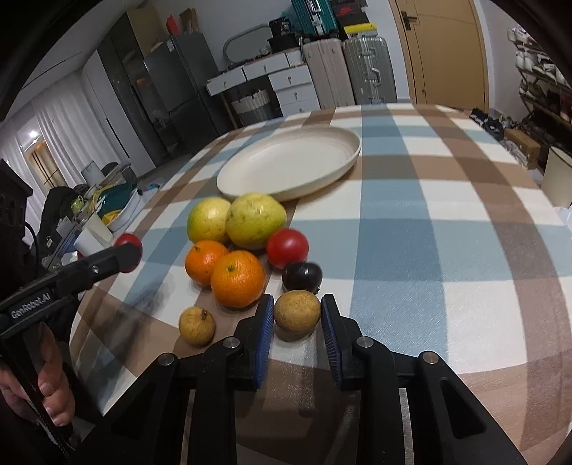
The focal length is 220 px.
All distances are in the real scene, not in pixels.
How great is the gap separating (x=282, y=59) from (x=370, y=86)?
0.777 metres

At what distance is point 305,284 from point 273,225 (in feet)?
0.188

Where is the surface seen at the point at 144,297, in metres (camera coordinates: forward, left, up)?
(0.202, 0.173, -0.057)

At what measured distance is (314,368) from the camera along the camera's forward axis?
11.8 centimetres

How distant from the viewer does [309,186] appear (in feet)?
0.687

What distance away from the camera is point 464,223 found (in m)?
0.153

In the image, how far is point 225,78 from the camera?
1.521 meters

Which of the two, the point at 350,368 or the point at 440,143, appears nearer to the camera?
the point at 350,368

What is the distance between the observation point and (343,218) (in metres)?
0.197

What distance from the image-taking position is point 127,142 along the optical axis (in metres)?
2.397

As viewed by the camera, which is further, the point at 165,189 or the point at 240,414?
the point at 165,189

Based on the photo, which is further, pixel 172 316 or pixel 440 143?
pixel 440 143

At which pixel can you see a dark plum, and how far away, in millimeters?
(302, 276), 141 millimeters

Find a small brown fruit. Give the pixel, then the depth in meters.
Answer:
[296, 312], 0.115 meters

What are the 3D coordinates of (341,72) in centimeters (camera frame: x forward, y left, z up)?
(133.5, -36.1, 142.3)

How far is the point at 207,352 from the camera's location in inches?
2.83

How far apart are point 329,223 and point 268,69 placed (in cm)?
198.3

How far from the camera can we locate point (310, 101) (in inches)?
64.02

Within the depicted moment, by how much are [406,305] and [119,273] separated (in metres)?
0.366
